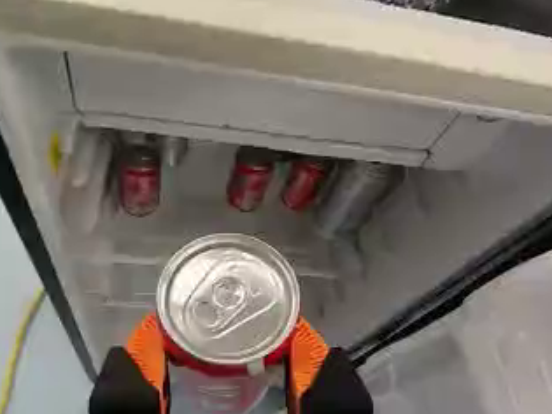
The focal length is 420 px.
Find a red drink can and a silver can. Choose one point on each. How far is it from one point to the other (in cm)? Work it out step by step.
Red drink can: at (139, 162), depth ~ 54.8 cm
Silver can: at (230, 297), depth ~ 18.0 cm
Offset in the image plane ~ 18.7 cm
Depth offset = 54.8 - 18.0 = 36.8 cm
Straight-line distance = sqrt(offset in the image plane**2 + depth offset**2) = sqrt(18.7**2 + 36.8**2) = 41.3 cm
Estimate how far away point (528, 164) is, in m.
0.352
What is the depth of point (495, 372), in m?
0.328
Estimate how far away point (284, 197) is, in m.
0.661
